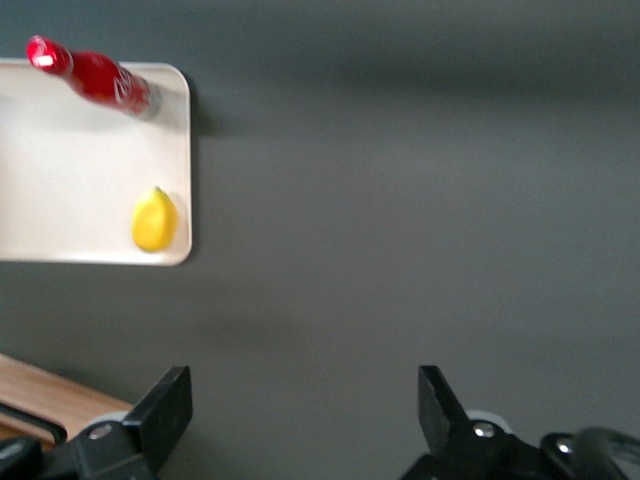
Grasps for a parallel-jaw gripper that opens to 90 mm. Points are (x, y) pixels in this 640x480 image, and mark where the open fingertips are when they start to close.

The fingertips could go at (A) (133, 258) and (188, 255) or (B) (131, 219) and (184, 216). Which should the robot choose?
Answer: B

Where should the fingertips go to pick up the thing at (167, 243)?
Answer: [[128, 217], [187, 227]]

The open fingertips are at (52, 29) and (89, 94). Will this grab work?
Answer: Yes

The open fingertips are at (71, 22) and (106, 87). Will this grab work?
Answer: No

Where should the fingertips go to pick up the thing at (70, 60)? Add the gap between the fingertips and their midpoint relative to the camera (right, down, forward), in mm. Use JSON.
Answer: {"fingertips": [[56, 101], [73, 27]], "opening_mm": 69, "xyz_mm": [-244, -165, 359]}

